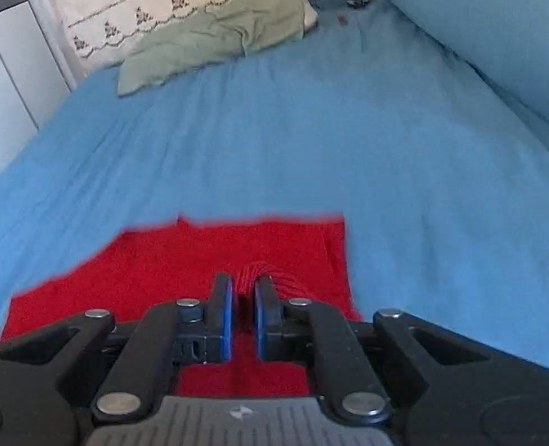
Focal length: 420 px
Input: How far off is the spot at (3, 223) from whoever took this picture?
Output: Judging by eye, the spot at (3, 223) is 731 millimetres from the camera.
Input: I want to know how far the spot at (154, 345) is from the camera.
Output: From the viewpoint of this photo, the spot at (154, 345) is 77 millimetres away.
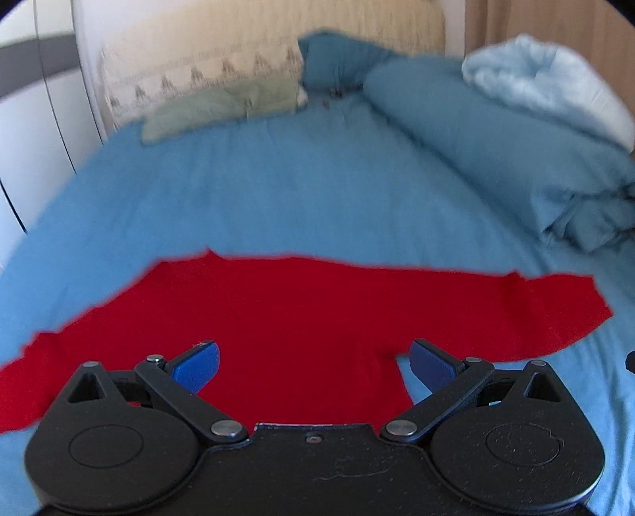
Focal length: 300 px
Input: How far off is the spot at (488, 79) from whoever took this picture?
Output: Judging by eye, the spot at (488, 79) is 479 millimetres from the camera.
Input: I want to know how far the spot at (118, 151) is from the camera.
Output: From the viewpoint of this photo, the spot at (118, 151) is 862 millimetres away.
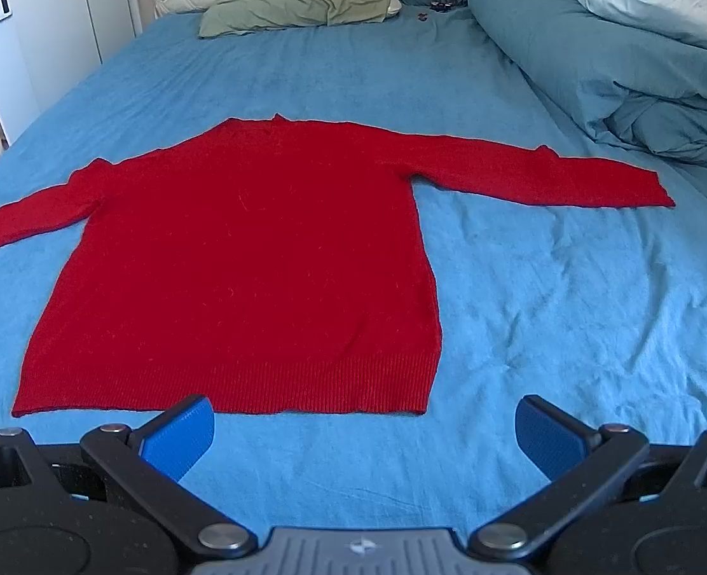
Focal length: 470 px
Input: How far off is the spot at (652, 292) from whoever took this picture?
Output: Judging by eye, the spot at (652, 292) is 463 millimetres from the camera.
Input: I want to know how far the spot at (576, 128) is from the camera.
Output: From the viewpoint of this photo, the spot at (576, 128) is 735 millimetres away.
